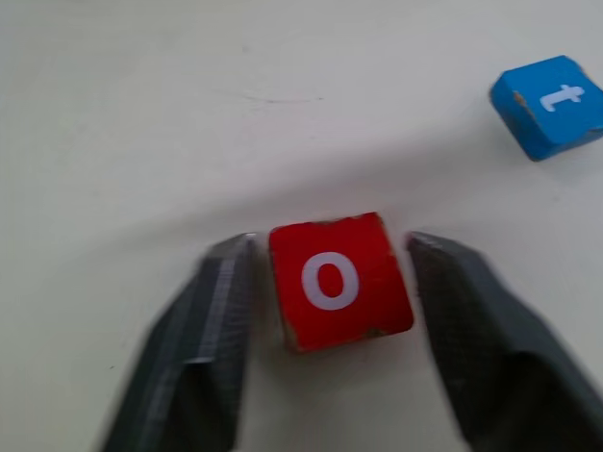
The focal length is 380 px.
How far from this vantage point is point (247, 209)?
11.0 cm

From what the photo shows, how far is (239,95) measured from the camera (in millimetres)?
126

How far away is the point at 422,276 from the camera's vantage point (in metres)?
0.094

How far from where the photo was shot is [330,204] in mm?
112

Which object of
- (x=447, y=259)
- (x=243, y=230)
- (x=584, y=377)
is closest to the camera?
(x=584, y=377)

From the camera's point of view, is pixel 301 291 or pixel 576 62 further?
pixel 576 62

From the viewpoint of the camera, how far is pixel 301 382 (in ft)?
0.294

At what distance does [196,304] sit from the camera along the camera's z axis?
70 millimetres

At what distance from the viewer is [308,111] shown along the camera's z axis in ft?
0.413

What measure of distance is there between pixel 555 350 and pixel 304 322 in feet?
0.165

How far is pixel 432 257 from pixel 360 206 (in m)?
0.030

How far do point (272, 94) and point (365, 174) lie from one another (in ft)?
0.139

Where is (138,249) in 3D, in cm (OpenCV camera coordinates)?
(-4.5, 0.6, 10.3)

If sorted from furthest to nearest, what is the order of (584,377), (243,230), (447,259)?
(243,230) → (447,259) → (584,377)

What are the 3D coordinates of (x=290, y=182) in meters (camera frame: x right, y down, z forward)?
(-0.003, -0.013, 0.115)

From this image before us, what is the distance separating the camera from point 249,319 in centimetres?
9.3

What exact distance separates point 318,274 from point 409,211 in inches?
1.42

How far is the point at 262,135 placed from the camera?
12.1 cm

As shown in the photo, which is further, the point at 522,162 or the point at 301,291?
the point at 522,162

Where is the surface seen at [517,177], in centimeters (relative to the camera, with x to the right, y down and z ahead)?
(6.9, -1.5, 12.0)

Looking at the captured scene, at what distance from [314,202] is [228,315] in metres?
0.051

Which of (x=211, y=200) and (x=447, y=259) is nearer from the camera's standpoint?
(x=447, y=259)

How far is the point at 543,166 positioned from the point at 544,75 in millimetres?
30
